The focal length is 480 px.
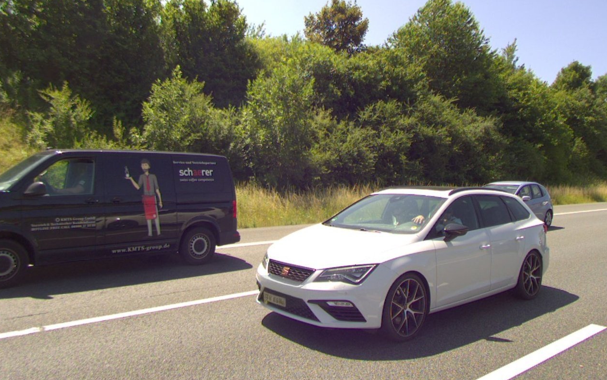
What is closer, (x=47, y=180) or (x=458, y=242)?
(x=458, y=242)

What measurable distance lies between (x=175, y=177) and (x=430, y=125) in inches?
925

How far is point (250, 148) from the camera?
21737 millimetres

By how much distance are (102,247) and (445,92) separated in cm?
3290

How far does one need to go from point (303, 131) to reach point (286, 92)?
5.96 ft

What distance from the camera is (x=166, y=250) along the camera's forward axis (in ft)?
26.4

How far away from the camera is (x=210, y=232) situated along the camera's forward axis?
8474 millimetres

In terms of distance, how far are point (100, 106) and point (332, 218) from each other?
18.6m

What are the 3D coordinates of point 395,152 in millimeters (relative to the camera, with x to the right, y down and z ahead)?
(4989, -1932, 25915)

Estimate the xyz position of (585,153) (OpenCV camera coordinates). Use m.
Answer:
(27.62, -3.47, 47.20)

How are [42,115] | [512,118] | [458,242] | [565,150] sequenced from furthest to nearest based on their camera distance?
[565,150] → [512,118] → [42,115] → [458,242]

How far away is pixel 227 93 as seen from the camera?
1009 inches

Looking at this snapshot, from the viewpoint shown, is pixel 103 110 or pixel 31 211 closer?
pixel 31 211

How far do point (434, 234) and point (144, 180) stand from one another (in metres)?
4.80

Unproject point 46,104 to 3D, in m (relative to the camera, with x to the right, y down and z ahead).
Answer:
(-11.26, -3.59, 20.69)

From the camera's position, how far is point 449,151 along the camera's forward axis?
94.1 ft

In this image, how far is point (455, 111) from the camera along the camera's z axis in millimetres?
31955

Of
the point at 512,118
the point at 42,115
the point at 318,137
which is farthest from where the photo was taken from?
the point at 512,118

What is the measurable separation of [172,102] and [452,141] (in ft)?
56.9

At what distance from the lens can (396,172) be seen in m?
24.5

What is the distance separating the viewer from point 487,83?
114ft

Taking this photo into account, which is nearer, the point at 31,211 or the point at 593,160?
the point at 31,211

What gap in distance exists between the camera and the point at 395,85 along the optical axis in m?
29.3
